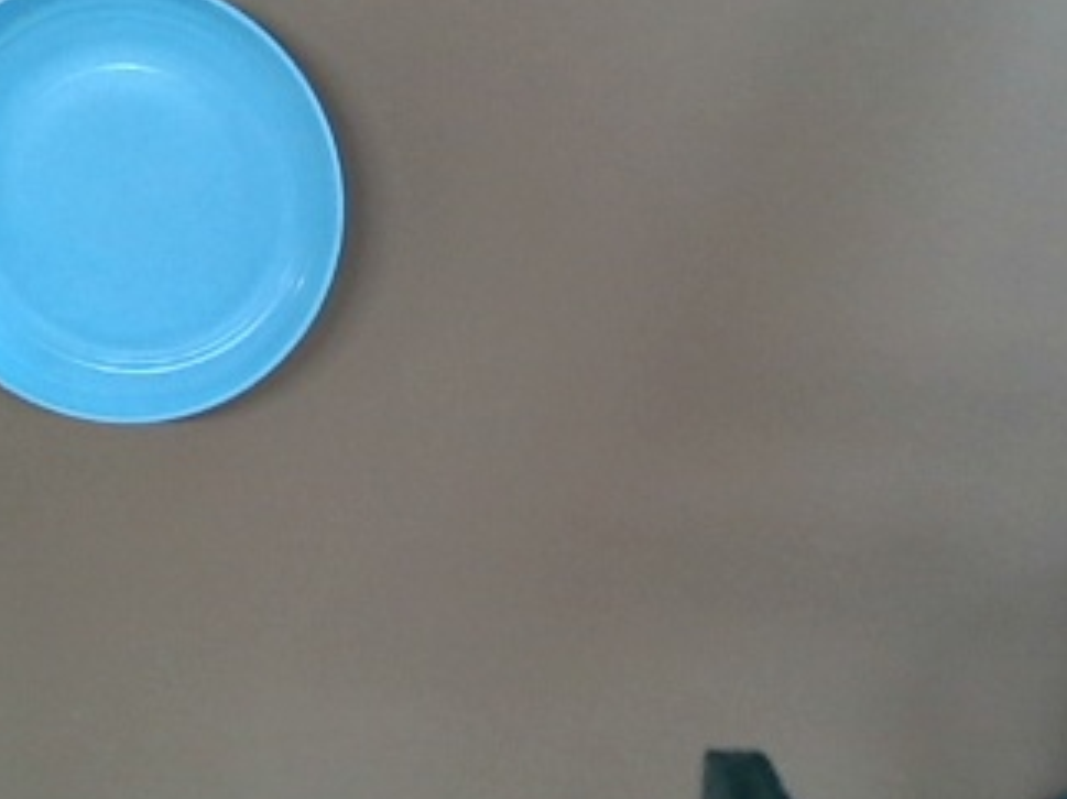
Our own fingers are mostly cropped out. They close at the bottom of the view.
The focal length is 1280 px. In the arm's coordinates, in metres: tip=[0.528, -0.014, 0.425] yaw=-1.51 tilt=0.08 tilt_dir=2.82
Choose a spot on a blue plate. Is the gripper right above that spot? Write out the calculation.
Blue plate: pixel (117, 160)
Spot straight below the gripper: (415, 267)
Error right in the image ≈ -0.134 m
Error up in the image ≈ 0.051 m
Image right, in the arm's axes = (cos(yaw), sin(yaw)) = (cos(-1.51), sin(-1.51)) = (0.061, -0.998)
Image up, in the arm's axes = (-sin(yaw), cos(yaw)) = (0.998, 0.061)
Move = error right · image right + error up · image up = -0.134 · (0.061, -0.998) + 0.051 · (0.998, 0.061) = (0.043, 0.137) m
Target = tip + move = (0.528, -0.014) + (0.043, 0.137) = (0.571, 0.123) m
Distance to move = √(0.043² + 0.137²) = 0.144 m
Lined up (within 0.02 m)? 0.144 ≥ 0.02, so no
